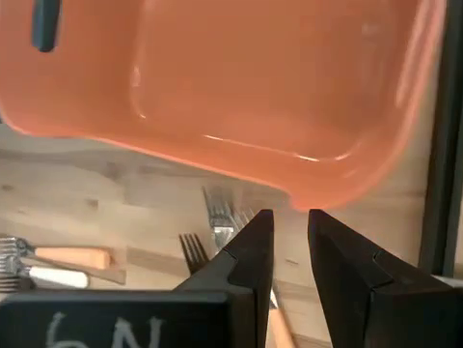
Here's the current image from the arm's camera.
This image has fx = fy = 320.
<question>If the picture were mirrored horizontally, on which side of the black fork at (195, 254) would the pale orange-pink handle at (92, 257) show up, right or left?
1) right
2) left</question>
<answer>1</answer>
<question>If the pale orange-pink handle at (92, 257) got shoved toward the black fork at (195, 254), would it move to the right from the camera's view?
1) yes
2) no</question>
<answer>1</answer>
